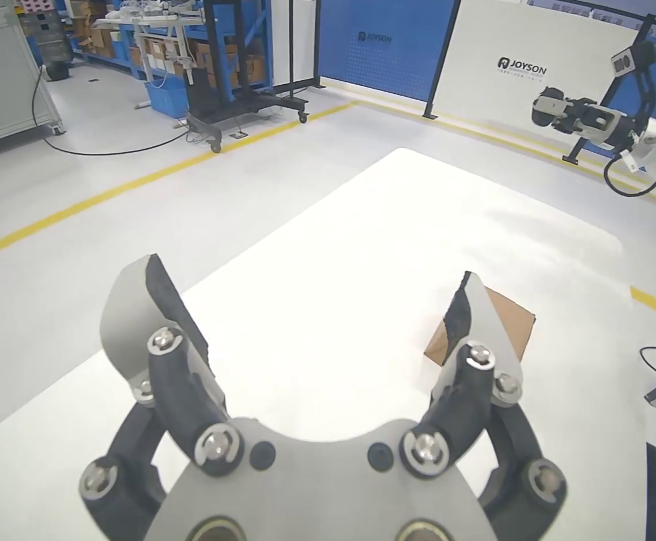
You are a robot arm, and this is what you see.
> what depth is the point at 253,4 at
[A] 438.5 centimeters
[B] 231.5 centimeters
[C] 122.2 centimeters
[B] 231.5 centimeters
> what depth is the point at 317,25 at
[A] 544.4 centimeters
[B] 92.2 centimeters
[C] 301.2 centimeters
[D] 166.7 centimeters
[C] 301.2 centimeters
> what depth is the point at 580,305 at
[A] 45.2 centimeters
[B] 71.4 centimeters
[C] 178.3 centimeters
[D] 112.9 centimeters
[A] 45.2 centimeters
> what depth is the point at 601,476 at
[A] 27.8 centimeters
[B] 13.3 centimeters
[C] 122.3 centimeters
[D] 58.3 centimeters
[A] 27.8 centimeters
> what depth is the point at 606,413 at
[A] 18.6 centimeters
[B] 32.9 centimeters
[B] 32.9 centimeters
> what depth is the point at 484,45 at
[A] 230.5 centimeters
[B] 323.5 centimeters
[A] 230.5 centimeters
